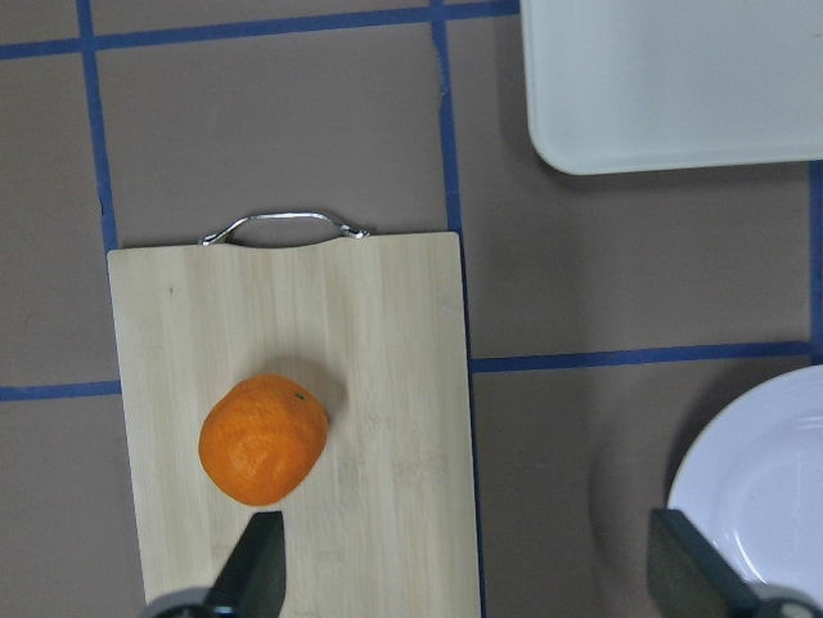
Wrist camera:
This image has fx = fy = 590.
How close are the fingertips to the round plate at (747, 486), distance-wise (centimetres)? Reply in plain English. -> The straight-line distance between the gripper tips and the round plate at (747, 486) is 27.8 cm.
Do you know how far the fingertips are from the orange at (264, 431) (centimetres)? Reply in plain English. -> Distance from the claw tips to the orange at (264, 431) is estimated at 18.2 cm.
